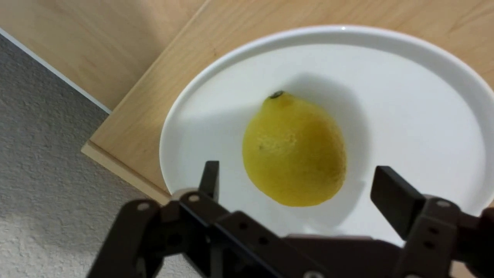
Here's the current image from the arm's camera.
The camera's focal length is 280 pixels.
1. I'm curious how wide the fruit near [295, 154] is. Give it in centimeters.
about 7.4 centimeters
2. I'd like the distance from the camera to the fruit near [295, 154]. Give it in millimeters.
about 173 millimeters
